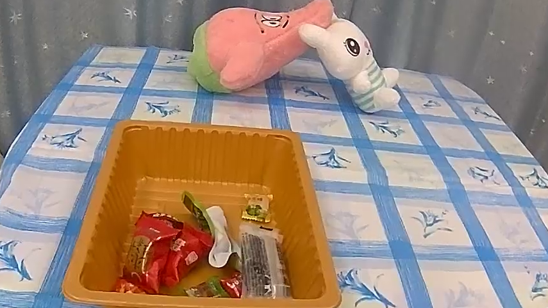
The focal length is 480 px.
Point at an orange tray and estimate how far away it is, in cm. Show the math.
Pixel: (100, 261)
Endpoints: (84, 220), (325, 232)
Apparent size = sqrt((325 - 84)^2 + (232 - 220)^2) = 241 px
True size ≈ 21.5 cm
Depth = focal length * true size / apparent size = 480 * 21.5 / 241 = 42.8 cm
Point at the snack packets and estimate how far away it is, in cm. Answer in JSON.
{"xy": [181, 257], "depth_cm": 43.7}
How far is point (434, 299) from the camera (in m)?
0.445
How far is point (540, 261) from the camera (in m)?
0.494
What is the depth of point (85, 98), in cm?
73.2
